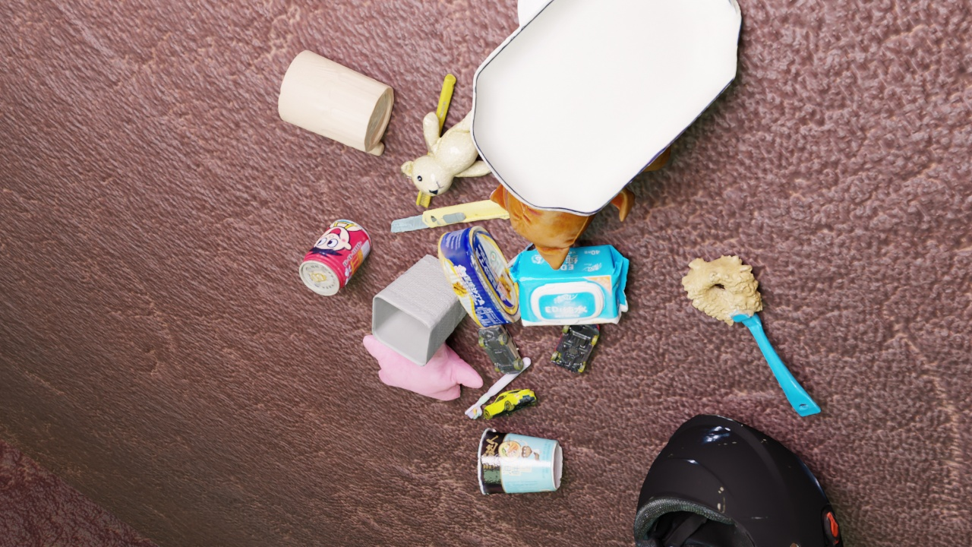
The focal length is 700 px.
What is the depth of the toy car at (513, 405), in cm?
108.3
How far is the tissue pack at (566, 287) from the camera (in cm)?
84.6
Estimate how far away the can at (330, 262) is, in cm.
95.6
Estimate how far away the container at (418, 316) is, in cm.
93.4
